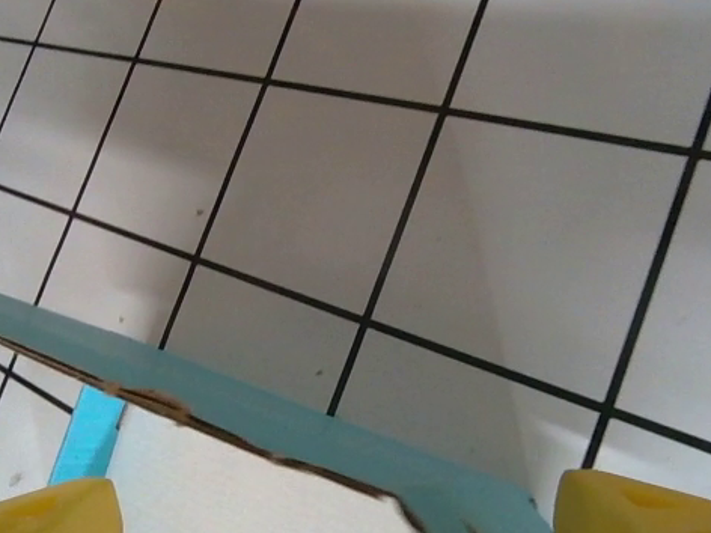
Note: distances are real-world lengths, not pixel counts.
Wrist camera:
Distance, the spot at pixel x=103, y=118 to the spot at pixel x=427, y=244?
About 222 mm apart.

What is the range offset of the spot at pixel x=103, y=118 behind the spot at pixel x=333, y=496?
Close to 108 mm.

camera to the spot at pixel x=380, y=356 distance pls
253 mm, roughly.

